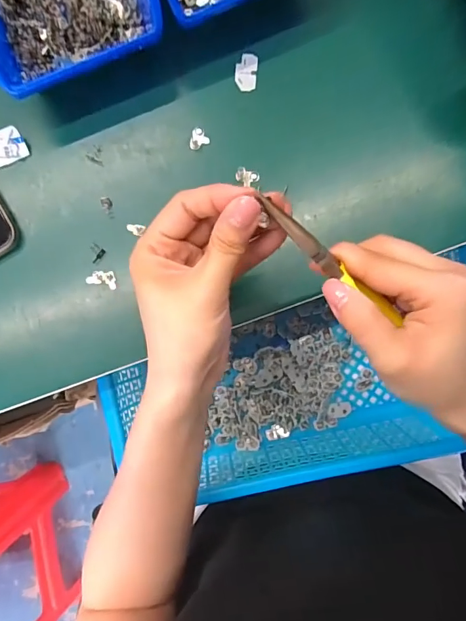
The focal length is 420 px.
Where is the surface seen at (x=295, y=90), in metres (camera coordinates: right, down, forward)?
(0.052, -0.185, 0.391)

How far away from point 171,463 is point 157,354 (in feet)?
0.266

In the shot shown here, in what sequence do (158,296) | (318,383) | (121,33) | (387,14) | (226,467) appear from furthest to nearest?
(318,383)
(226,467)
(387,14)
(121,33)
(158,296)

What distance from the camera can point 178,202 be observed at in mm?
239

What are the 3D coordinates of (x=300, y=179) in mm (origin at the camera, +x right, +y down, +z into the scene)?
(61, -117, 410)

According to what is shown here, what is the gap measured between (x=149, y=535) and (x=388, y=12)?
43.7 centimetres

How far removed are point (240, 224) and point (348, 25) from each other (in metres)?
0.250

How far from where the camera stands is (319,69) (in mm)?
386

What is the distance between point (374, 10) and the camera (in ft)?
1.204

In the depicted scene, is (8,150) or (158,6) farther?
(8,150)

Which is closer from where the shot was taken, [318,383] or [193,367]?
[193,367]

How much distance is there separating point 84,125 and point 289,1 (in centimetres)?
18.5

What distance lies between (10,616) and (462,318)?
1312mm

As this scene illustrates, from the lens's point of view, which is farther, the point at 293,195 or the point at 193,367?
the point at 293,195

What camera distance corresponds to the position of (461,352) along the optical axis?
0.736ft

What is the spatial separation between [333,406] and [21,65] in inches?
16.17

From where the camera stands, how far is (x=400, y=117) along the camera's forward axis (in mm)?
388

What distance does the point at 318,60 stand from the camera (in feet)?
1.259

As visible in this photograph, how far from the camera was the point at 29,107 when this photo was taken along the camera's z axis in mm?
342

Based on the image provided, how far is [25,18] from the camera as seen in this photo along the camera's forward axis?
32.8 cm

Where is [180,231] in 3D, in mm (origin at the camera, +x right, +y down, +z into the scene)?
(-30, -43, 242)

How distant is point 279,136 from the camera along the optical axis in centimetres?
39.8

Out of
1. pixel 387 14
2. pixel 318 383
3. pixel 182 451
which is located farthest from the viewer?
pixel 318 383
